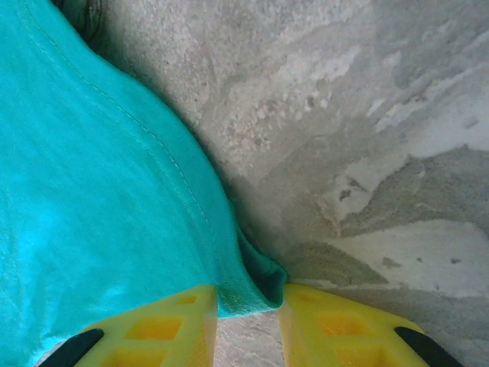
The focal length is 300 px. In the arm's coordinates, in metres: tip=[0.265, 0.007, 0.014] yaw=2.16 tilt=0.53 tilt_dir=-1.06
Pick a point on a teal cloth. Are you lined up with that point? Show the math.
Teal cloth: pixel (118, 222)
Where the gripper would land: (248, 296)
Gap right in the picture ≈ -0.060 m
Gap up in the picture ≈ 0.010 m
Picture right, in the arm's axes = (cos(yaw), sin(yaw)) = (cos(2.16), sin(2.16)) = (-0.556, 0.831)
Picture up, in the arm's axes = (-sin(yaw), cos(yaw)) = (-0.831, -0.556)
Move = gap right × picture right + gap up × picture up = -0.060 × (-0.556, 0.831) + 0.010 × (-0.831, -0.556) = (0.025, -0.055) m
Goal = tip + move = (0.265, 0.007) + (0.025, -0.055) = (0.290, -0.048) m
Distance to move = √(0.025² + (-0.055)²) = 0.060 m
Lined up (within 0.02 m)? 0.060 ≥ 0.02, so no
